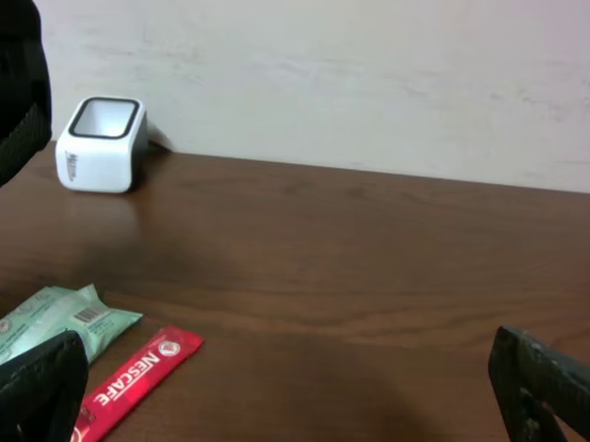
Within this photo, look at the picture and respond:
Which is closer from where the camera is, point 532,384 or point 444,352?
point 532,384

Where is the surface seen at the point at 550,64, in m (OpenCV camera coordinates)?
(0.328, -0.202, 0.519)

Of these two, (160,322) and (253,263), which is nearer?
(160,322)

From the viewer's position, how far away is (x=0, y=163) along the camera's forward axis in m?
0.15

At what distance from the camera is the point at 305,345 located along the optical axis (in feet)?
1.03

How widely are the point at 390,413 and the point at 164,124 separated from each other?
48.2cm

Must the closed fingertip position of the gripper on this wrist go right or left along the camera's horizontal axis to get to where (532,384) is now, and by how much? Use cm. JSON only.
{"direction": "right", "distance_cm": 4.8}

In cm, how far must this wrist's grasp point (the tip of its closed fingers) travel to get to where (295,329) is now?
23.8

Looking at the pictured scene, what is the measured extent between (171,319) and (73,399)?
0.24 m

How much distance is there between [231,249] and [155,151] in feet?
0.90

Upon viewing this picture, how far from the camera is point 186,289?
0.35 metres

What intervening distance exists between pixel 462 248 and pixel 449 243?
15 millimetres

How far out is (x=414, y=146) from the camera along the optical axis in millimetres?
579

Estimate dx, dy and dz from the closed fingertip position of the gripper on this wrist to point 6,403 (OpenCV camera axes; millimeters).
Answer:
(-46, -3, -29)

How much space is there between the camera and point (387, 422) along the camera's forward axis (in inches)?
10.49

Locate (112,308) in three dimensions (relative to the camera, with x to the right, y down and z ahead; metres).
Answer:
(-0.151, 0.073, 0.325)

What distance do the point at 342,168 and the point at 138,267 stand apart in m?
0.34

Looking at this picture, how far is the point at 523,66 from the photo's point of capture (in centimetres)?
52.2

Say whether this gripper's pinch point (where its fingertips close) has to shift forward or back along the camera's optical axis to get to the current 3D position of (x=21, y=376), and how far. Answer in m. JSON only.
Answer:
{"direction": "back", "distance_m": 0.024}

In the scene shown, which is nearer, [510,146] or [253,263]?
[253,263]

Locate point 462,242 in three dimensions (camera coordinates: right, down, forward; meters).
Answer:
(0.194, 0.025, 0.469)

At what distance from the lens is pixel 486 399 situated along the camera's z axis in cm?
29.0

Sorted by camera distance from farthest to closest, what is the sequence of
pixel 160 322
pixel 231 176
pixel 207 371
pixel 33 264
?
1. pixel 231 176
2. pixel 33 264
3. pixel 160 322
4. pixel 207 371

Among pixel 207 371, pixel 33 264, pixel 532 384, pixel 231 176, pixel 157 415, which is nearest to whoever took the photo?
pixel 532 384

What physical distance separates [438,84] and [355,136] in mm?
127

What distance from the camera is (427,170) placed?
23.54 inches

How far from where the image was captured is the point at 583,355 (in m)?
0.34
